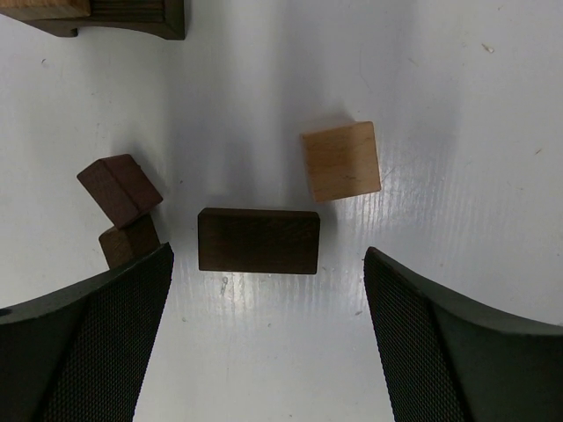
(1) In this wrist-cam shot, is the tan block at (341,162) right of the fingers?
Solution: Yes.
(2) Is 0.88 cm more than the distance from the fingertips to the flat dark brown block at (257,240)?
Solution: No.
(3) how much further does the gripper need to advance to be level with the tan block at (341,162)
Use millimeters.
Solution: Looks like 26 mm.
